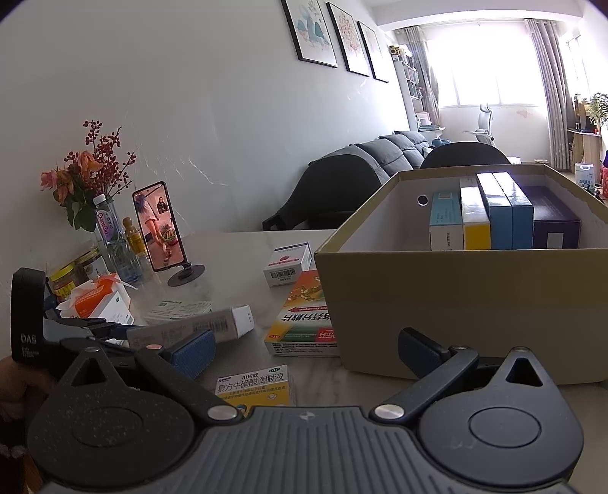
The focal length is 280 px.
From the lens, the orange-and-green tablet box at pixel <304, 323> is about 11 inches away.
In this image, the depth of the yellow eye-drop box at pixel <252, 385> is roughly 9 inches.
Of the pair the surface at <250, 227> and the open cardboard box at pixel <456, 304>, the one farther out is the surface at <250, 227>.
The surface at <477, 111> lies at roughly 133 inches from the camera.
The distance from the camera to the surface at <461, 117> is 141 inches.
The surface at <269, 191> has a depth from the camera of 49 inches.
